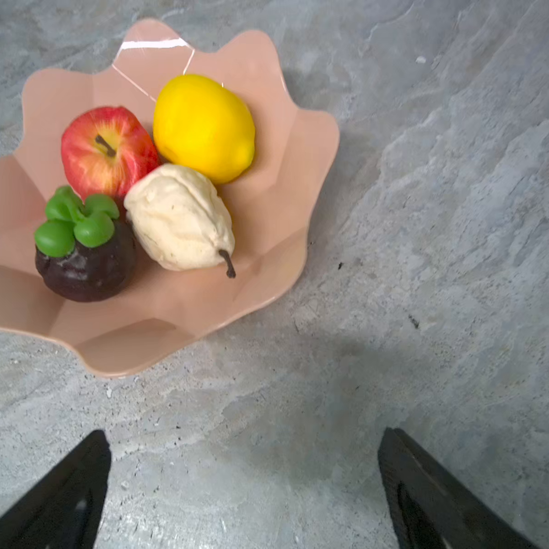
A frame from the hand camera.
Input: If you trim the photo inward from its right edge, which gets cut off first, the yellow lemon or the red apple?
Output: The yellow lemon.
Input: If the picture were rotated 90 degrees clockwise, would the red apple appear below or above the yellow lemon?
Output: Above.
